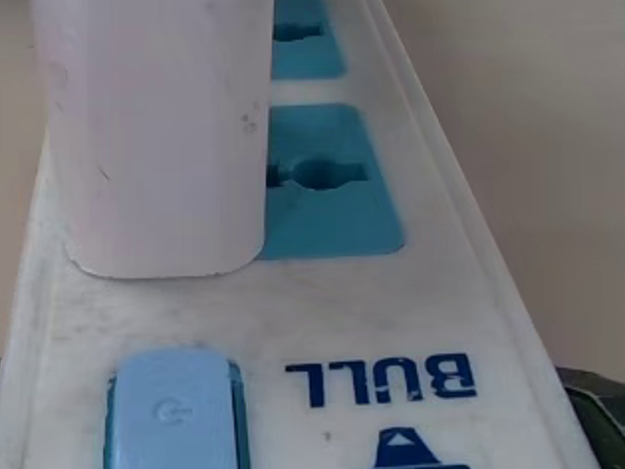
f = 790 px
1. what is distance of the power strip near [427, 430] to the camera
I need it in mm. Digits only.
74
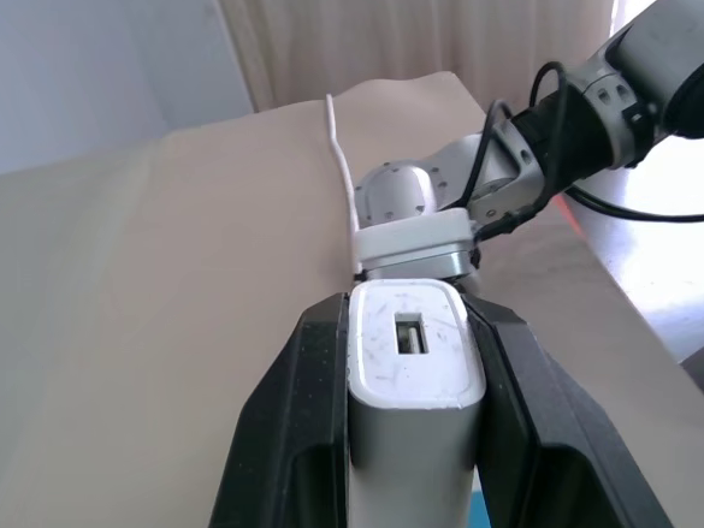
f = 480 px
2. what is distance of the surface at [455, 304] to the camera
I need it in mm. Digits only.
91
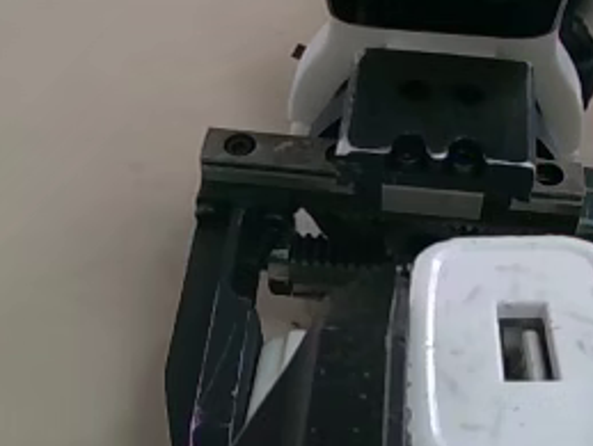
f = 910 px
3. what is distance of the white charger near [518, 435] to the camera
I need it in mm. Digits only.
72
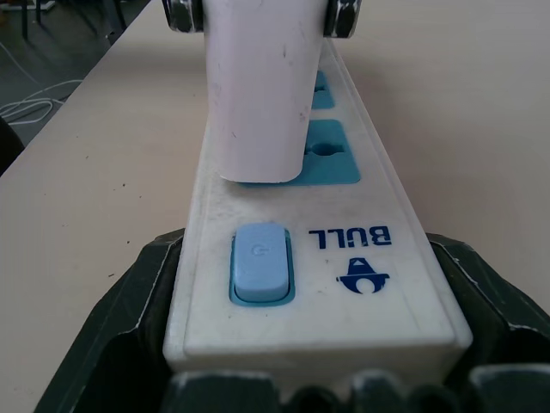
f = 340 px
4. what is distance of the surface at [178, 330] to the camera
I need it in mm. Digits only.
61
